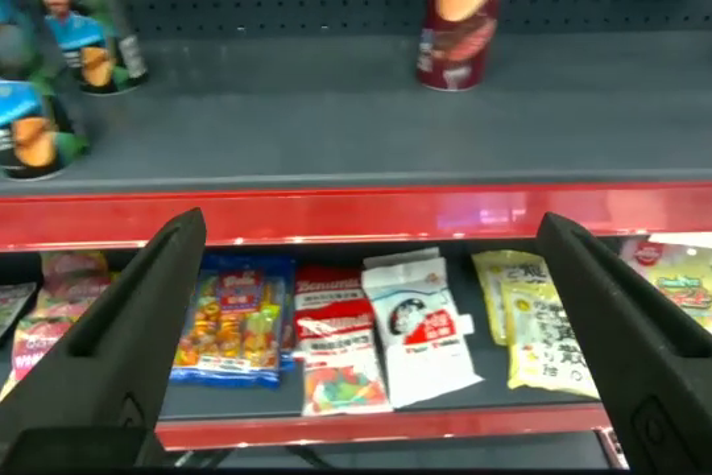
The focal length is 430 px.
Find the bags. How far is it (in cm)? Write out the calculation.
Position in the image: (317, 345)
Edge pixels: (296, 346), (373, 335)
Span in pixels = √((373 - 296)² + (346 - 335)²) = 78 px
Real span ≈ 11.5 cm
Depth = focal length · real span / span in pixels = 430 · 11.5 / 78 = 63.4 cm
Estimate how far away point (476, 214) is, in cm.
31.0
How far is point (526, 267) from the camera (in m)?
0.752
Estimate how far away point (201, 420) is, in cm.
58.8
